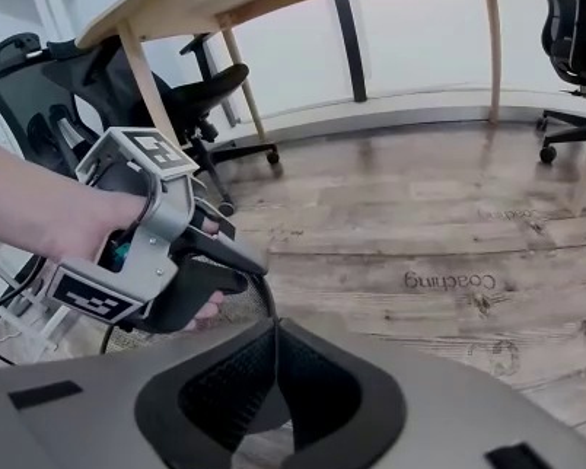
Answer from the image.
Give the depth of point x=309, y=105 relative to the camera. Answer in mm. Digits only.
Answer: 1296
What is the depth value of point x=407, y=162? Answer in mm. Digits only.
Answer: 753
Guess how far point x=391, y=37 is from the lens. Answer in mm. Digits only.
Answer: 904
Roughly how far is point x=403, y=264 from point x=401, y=63 in the actual scene? Answer in mm. Digits only.
Answer: 1216
How far back from the lens is point x=277, y=139? Answer in mm. Digits only.
Answer: 1191
Estimate the real-world distance between point x=331, y=171 and point x=277, y=139. Answer in mm. Digits only.
Answer: 519
For this image, determine the depth of point x=331, y=171. Answer in mm. Digits only.
Answer: 839
